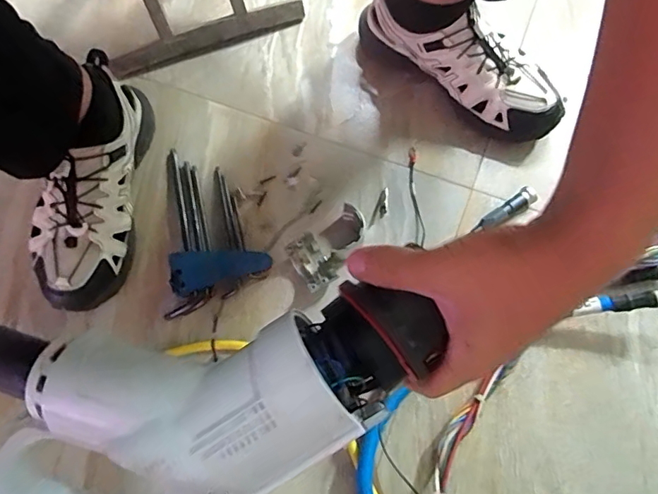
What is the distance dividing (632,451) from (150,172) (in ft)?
2.034

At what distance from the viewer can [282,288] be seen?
0.552 meters

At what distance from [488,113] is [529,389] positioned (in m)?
0.317

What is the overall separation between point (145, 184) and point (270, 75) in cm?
21.7

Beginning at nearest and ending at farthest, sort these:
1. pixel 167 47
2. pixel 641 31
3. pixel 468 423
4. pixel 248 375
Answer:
1. pixel 641 31
2. pixel 248 375
3. pixel 468 423
4. pixel 167 47

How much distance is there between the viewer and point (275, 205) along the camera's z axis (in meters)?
0.584

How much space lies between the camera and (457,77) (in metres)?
0.572

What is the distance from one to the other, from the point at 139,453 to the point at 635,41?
0.312 m

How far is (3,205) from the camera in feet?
2.017

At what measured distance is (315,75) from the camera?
0.657 meters

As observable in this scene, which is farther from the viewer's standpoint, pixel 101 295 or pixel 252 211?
pixel 252 211

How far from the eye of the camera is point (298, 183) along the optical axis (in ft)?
1.943

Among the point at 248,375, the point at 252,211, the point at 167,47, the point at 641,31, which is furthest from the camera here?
the point at 167,47

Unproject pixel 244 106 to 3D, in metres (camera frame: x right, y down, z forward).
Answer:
(-0.110, -0.183, 0.639)

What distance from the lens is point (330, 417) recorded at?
253 mm

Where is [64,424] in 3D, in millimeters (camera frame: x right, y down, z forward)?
(-154, 103, 286)

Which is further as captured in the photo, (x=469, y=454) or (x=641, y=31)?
(x=469, y=454)

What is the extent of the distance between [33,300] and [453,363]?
49.9 centimetres

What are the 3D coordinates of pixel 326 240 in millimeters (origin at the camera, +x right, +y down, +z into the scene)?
(-3, -8, 568)

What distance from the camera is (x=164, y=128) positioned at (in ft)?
2.043

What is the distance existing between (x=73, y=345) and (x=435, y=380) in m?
0.221

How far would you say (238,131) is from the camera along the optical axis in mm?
627

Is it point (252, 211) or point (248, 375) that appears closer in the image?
point (248, 375)
